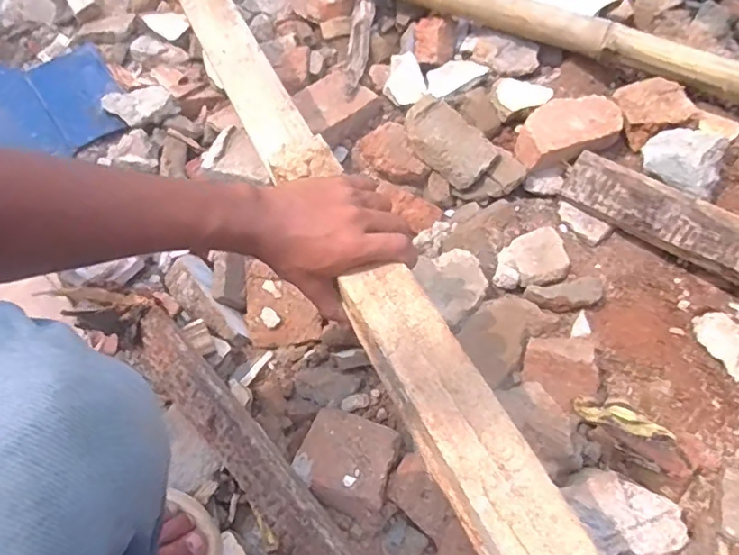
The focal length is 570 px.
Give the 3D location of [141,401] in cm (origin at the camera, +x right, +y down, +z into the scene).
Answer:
(-8.7, 4.7, 21.8)

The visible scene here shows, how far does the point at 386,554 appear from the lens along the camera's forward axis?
56.9 centimetres

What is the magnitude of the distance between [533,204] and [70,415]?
2.103ft

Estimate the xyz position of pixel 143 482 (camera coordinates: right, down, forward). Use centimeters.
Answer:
(-8.0, 7.2, 20.3)

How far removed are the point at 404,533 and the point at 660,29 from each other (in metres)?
0.802

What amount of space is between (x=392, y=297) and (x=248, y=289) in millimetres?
270

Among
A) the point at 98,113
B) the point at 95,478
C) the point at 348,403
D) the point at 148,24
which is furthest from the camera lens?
the point at 148,24

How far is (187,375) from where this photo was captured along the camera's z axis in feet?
1.832

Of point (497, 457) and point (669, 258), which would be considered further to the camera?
point (669, 258)

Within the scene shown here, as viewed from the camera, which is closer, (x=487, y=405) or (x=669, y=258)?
(x=487, y=405)

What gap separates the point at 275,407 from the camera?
2.031 feet

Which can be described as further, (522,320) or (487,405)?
(522,320)

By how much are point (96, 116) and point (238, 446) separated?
1.638 ft

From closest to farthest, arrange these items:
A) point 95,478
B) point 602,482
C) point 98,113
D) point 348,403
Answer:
point 95,478 < point 602,482 < point 348,403 < point 98,113

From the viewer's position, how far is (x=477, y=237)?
69.3 cm

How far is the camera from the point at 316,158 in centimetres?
51.9

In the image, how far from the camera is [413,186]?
29.63 inches

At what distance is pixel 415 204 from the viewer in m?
0.708

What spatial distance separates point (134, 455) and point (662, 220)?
63.0 cm

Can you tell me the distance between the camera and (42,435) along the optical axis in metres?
0.174

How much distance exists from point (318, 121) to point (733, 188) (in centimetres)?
54.3

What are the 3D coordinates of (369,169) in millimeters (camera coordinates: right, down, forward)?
(-1, -142, 757)

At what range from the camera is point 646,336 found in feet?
2.139
